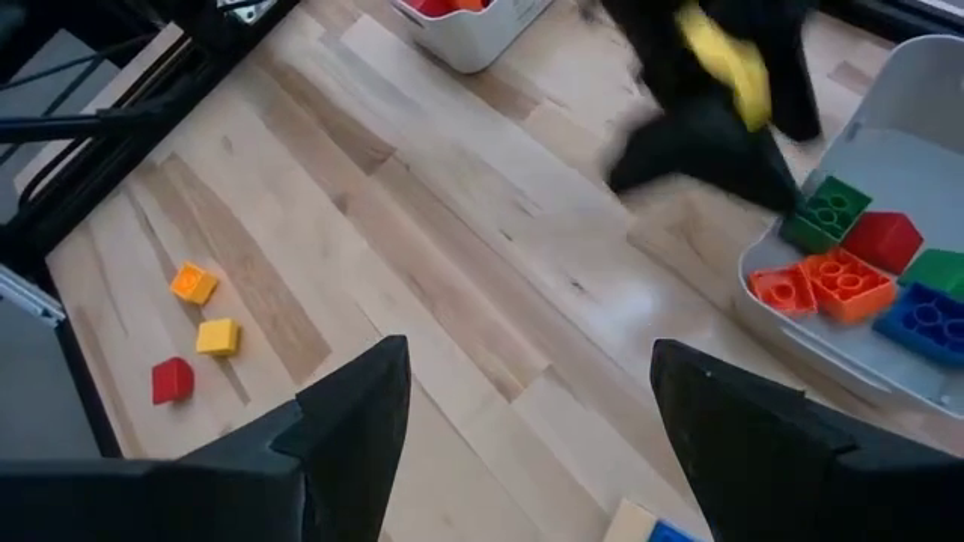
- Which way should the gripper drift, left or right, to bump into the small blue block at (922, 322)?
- Right.
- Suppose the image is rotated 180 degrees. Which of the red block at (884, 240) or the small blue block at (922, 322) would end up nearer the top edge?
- The small blue block.
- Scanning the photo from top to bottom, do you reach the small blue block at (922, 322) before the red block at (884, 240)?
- No.
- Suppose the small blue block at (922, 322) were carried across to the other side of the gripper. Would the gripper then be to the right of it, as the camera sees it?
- Yes.
